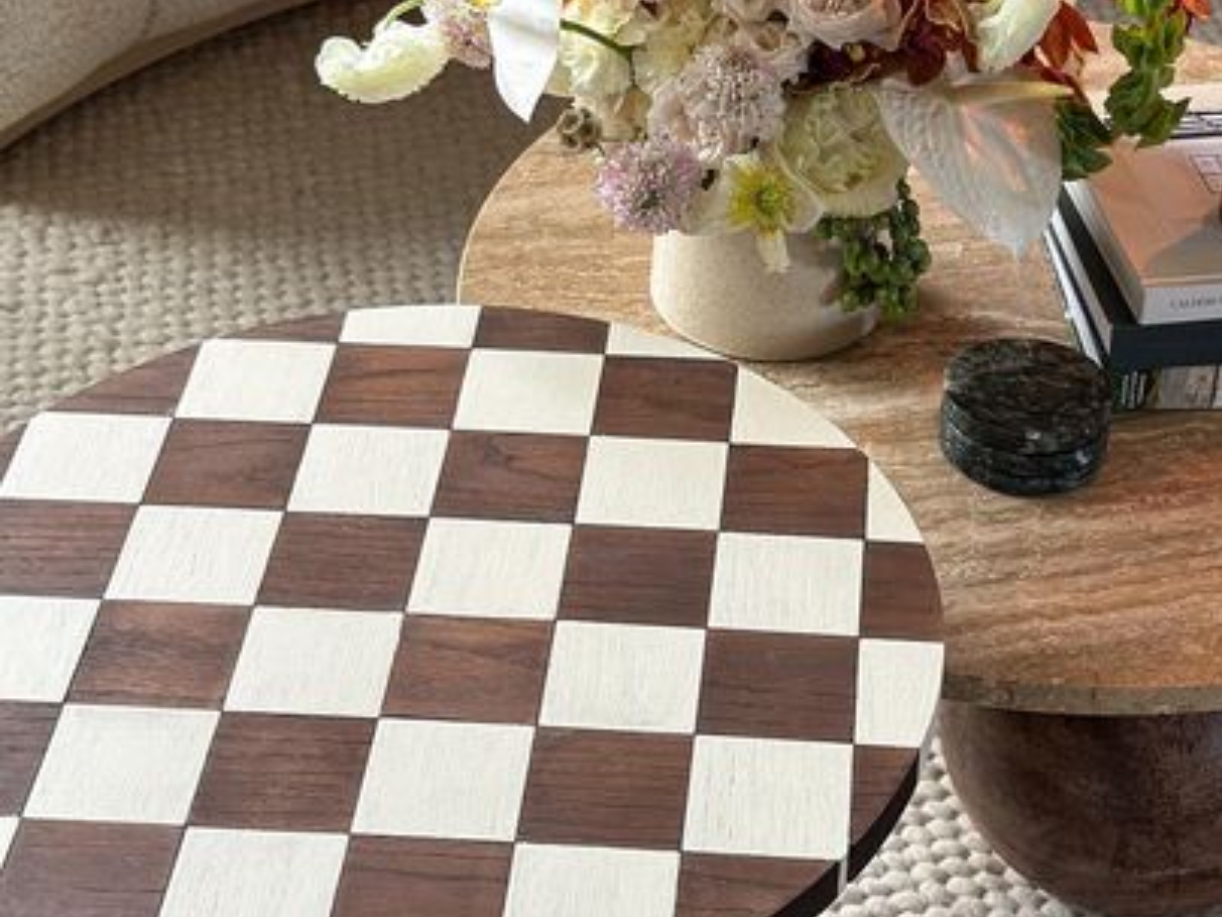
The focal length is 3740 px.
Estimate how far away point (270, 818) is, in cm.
186.3
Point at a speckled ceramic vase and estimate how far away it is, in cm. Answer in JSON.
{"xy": [751, 298], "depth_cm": 220.2}
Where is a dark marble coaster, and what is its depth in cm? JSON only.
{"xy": [1023, 416], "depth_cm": 212.3}
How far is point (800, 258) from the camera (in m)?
2.18
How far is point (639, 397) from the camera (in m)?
2.13
